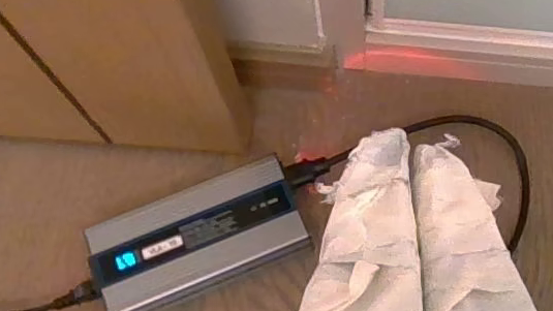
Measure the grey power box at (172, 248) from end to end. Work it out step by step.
True span ≈ 22.3 cm
Opposite edges: (93, 282), (293, 198)
Span in the image = √((293 − 93)² + (282 − 198)²) = 217 px
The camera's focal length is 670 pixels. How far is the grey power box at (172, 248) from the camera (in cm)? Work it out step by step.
Distance from the camera = focal length × true span / span in the image = 670 × 22.3 / 217 = 68.9 cm
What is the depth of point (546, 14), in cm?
72.1
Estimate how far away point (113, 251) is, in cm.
70.0
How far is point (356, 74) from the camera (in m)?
0.824
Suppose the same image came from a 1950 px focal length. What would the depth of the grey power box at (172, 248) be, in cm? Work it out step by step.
Distance from the camera = focal length × true span / span in the image = 1950 × 22.3 / 217 = 200.4 cm
